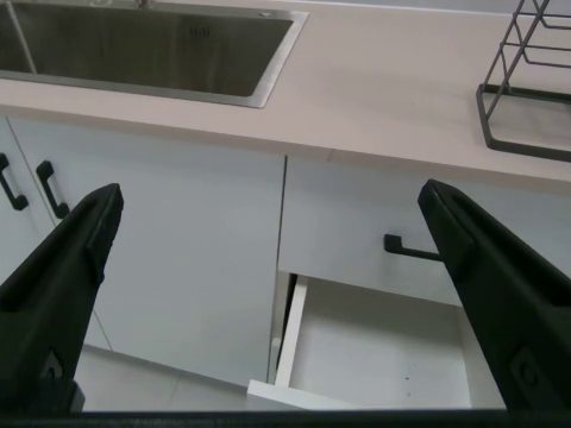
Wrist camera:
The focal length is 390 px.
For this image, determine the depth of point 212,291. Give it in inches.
26 inches
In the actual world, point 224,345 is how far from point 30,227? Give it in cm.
43 centimetres
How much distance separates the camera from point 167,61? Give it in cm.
87 centimetres
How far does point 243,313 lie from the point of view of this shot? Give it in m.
0.69 metres
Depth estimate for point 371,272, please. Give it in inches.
22 inches
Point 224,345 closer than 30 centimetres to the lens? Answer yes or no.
no
